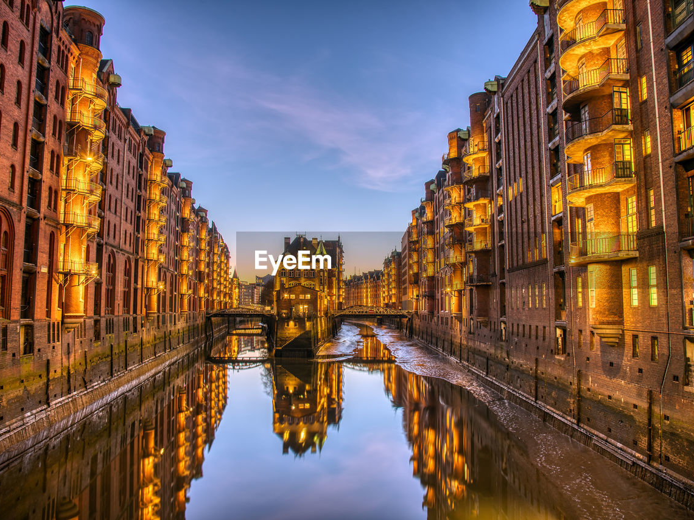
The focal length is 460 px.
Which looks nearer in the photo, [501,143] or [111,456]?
[111,456]

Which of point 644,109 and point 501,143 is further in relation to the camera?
point 501,143

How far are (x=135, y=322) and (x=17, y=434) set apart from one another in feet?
79.8

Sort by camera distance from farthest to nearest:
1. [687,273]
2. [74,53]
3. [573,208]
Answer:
[74,53]
[573,208]
[687,273]

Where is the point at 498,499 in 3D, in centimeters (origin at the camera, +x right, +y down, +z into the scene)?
(543, 859, 1654)

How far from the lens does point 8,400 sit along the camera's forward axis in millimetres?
19665

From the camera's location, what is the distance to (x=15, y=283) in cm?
2190

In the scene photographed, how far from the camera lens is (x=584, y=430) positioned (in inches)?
767

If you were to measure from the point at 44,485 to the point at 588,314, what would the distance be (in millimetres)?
22621

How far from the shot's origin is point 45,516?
1483 centimetres

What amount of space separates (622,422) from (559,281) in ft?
30.0

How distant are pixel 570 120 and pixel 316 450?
20.7 meters

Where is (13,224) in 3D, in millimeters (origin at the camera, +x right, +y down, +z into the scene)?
(-15608, -1653, 21919)

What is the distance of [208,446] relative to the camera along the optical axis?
2360cm

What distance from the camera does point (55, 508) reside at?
50.6 ft

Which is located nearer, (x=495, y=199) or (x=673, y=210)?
(x=673, y=210)

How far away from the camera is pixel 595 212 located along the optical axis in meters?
19.0

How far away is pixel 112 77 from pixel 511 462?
36862 millimetres

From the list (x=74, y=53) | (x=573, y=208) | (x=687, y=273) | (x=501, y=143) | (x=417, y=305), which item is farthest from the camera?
(x=417, y=305)

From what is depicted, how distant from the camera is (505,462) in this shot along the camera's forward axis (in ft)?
65.0

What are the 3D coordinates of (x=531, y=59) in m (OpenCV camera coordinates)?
(11.30, -12.24, 28.19)

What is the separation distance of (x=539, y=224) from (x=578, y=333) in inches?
320

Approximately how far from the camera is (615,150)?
60.9ft
